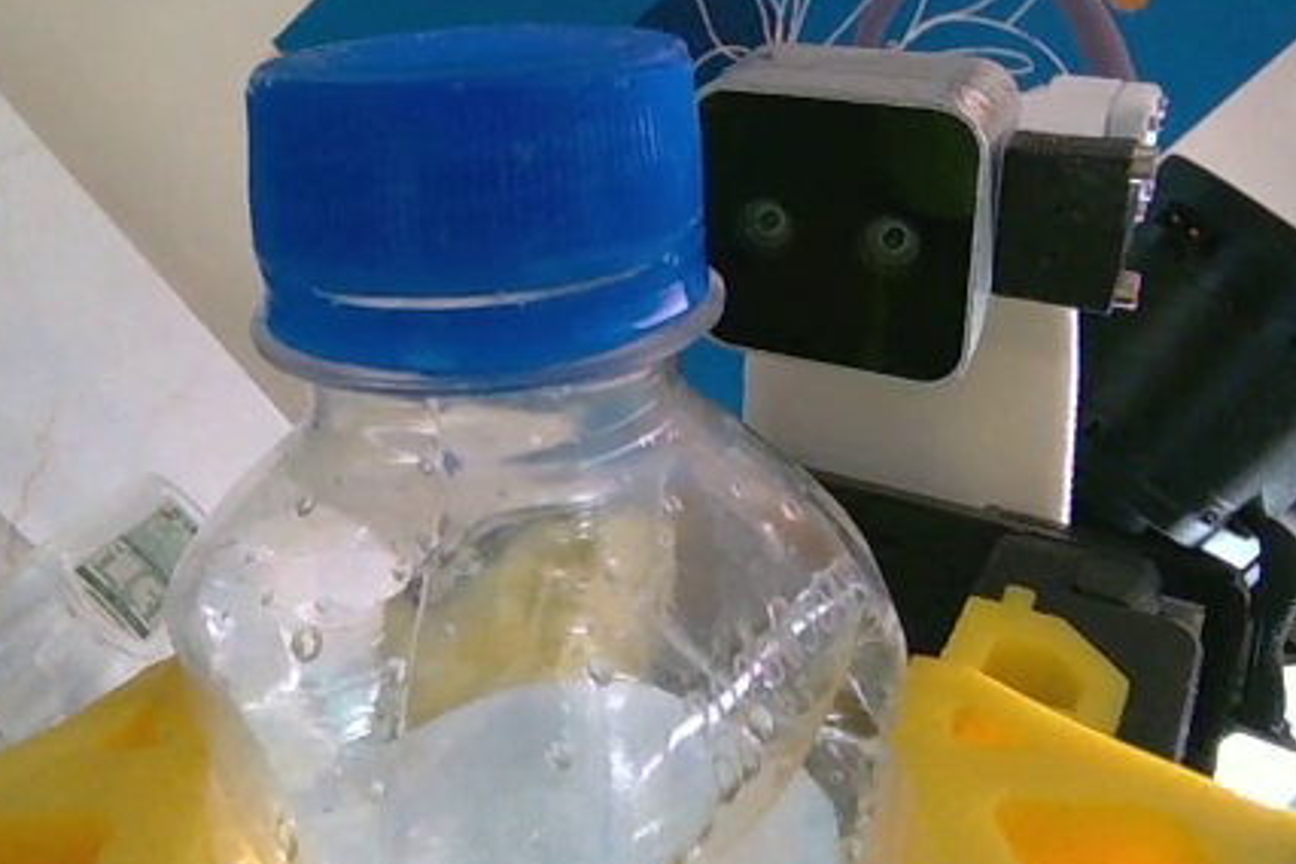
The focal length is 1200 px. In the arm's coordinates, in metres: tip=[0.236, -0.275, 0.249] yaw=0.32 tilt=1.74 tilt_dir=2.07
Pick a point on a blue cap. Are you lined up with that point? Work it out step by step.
Blue cap: pixel (476, 196)
Going straight down, the gripper lands at: (563, 744)
Offset right in the picture ~ -0.036 m
Offset up in the picture ~ -0.017 m, after correcting for the viewing angle (in raw pixels, the point is above the landing spot)
Picture right, in the arm's axes = (cos(yaw), sin(yaw)) = (cos(0.32), sin(0.32)) = (0.949, 0.315)
Picture up, in the arm's axes = (-sin(yaw), cos(yaw)) = (-0.315, 0.949)
Move = offset right * picture right + offset up * picture up = -0.036 * (0.949, 0.315) + (-0.017) * (-0.315, 0.949) = (-0.029, -0.027) m
Goal = tip + move = (0.236, -0.275) + (-0.029, -0.027) = (0.207, -0.302) m
Length of the move = sqrt((-0.029)**2 + (-0.027)**2) = 0.040 m
Lined up (within 0.02 m)? 0.040 >= 0.02, so no
